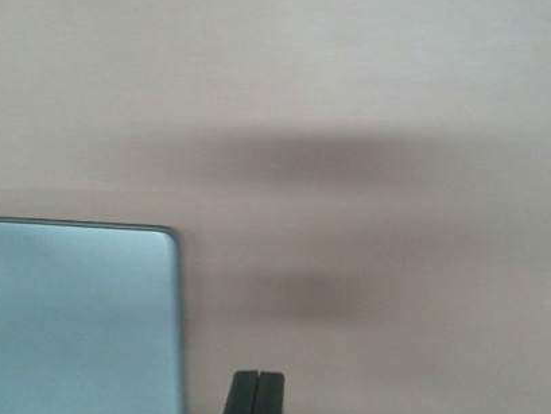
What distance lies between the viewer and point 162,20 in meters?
0.303

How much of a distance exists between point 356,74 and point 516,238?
0.133m

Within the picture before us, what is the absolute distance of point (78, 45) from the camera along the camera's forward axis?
0.314 meters

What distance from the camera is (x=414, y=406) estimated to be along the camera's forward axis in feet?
1.088

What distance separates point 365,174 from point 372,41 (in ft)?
0.245

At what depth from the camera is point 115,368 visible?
34.8 centimetres

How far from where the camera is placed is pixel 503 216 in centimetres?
29.7

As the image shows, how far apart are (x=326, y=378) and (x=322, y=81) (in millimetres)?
187

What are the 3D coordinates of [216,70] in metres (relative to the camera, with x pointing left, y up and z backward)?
(0.034, 0.079, -0.305)

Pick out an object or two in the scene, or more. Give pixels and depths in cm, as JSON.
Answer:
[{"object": "lid", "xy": [8, 349], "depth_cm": 35.9}]

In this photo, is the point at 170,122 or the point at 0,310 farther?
the point at 0,310

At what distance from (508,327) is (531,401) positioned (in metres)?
0.053

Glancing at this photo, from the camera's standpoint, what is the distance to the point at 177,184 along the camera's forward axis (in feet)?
1.060

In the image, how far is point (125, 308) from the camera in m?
0.337

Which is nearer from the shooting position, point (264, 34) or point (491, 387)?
point (264, 34)

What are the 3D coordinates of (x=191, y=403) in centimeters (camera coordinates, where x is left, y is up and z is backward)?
(5.7, -13.4, -35.5)

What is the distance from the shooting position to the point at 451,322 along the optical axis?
1.035ft
